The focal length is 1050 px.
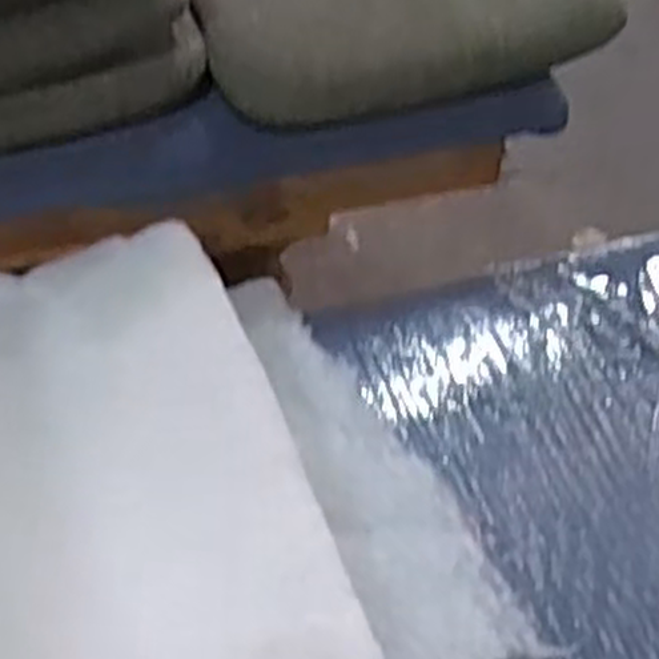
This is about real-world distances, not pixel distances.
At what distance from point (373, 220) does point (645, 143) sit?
0.530 metres

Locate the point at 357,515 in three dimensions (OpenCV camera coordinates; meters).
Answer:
(0.024, 0.161, 0.899)

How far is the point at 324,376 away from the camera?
3.339 ft

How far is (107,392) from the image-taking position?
2.944ft

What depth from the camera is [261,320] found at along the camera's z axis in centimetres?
106.0

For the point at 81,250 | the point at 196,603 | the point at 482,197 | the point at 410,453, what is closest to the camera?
the point at 196,603

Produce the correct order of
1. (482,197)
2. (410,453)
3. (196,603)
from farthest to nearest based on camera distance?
(482,197), (410,453), (196,603)

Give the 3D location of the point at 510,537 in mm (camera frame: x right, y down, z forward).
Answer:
(155, 179, 900)

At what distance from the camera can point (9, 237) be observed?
1067mm

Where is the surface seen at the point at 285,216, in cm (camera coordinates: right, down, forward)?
(-4.9, -12.4, 117.6)

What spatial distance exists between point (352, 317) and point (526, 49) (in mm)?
315

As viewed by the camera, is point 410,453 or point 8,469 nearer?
point 8,469

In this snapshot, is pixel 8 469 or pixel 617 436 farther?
pixel 617 436

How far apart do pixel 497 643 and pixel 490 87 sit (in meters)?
0.575

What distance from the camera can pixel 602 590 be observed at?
864 millimetres

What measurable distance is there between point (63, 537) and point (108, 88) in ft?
1.574

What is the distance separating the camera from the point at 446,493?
92.6cm

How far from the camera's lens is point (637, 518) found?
0.917 metres

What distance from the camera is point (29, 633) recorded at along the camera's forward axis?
0.764 m

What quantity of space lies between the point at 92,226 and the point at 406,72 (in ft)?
1.141

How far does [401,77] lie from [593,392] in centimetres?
35.8

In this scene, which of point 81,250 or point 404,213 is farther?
point 404,213

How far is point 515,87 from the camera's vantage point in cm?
112.5
